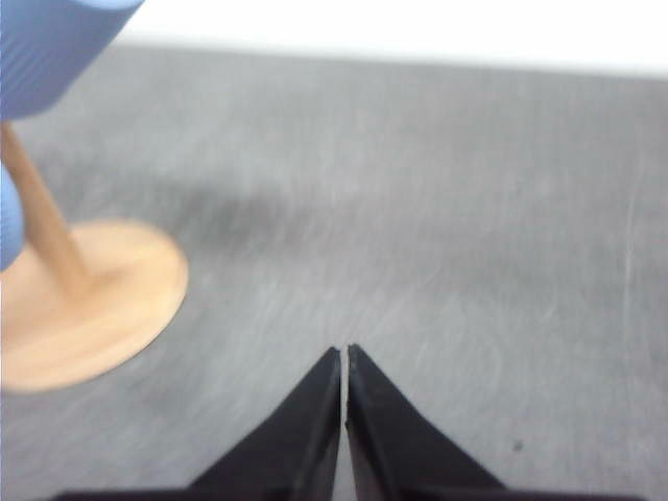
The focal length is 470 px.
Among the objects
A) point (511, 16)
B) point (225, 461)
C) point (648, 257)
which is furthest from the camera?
point (511, 16)

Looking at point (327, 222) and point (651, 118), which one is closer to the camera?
point (327, 222)

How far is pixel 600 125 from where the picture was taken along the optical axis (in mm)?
520

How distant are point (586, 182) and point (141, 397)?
16.18 inches

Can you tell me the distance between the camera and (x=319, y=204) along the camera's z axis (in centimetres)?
42.9

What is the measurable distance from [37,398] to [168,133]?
1.086ft

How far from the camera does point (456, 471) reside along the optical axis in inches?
2.77

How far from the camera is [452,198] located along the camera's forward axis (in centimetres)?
43.0

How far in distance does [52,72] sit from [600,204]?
41.3 centimetres

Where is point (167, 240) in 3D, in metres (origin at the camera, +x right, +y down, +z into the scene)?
(-0.141, -0.007, 0.380)

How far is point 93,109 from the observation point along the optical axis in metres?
0.585

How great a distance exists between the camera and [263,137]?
523mm

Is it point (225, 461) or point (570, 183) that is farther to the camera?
point (570, 183)

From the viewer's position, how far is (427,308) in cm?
33.4

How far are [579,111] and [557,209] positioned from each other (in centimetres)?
19.9

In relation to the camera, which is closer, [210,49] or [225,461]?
[225,461]

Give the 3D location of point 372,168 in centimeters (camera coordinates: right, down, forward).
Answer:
(2.9, -8.1, 47.1)

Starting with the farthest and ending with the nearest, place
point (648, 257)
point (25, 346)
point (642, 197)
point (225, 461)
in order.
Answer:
point (642, 197) > point (648, 257) > point (25, 346) > point (225, 461)

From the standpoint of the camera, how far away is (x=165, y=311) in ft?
1.080

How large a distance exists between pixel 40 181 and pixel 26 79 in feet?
0.348

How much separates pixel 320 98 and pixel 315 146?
0.379 ft

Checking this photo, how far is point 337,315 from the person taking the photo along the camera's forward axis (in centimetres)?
33.1

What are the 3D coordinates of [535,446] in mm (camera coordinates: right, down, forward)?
(105, 108, 259)
